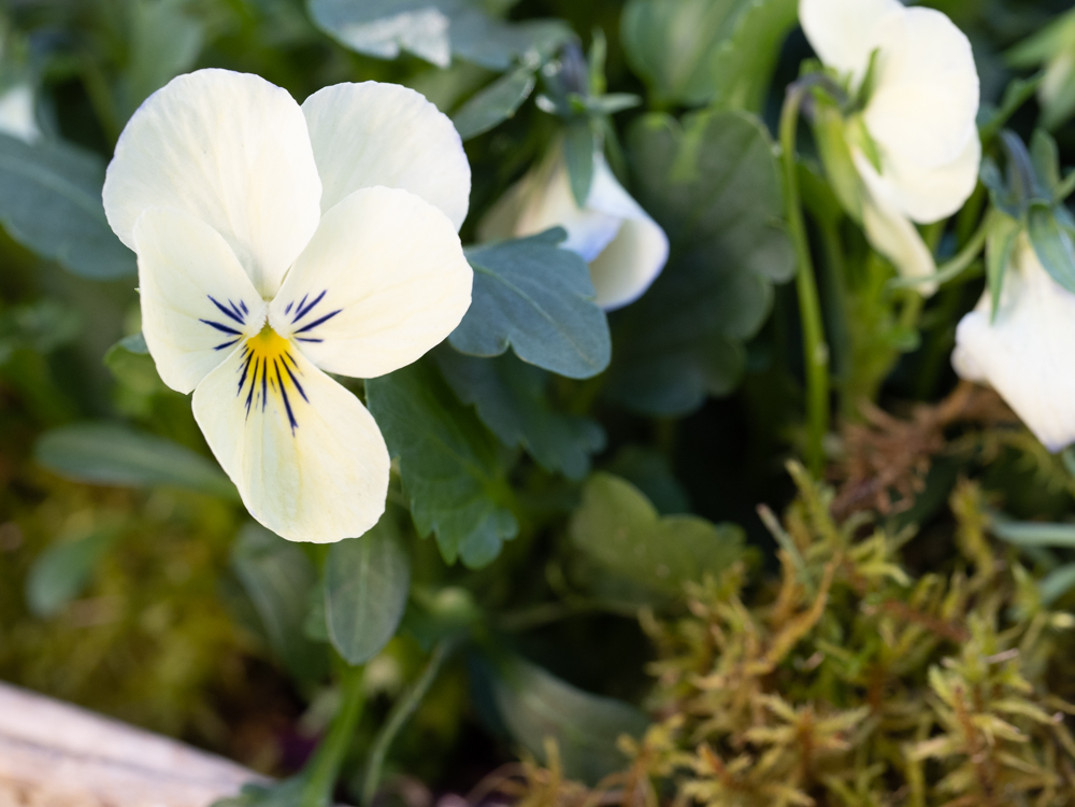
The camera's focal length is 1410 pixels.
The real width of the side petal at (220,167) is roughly 16 millimeters.
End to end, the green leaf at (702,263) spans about 32 millimeters.
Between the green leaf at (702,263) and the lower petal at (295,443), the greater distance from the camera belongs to the green leaf.
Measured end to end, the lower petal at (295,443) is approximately 17 millimeters.
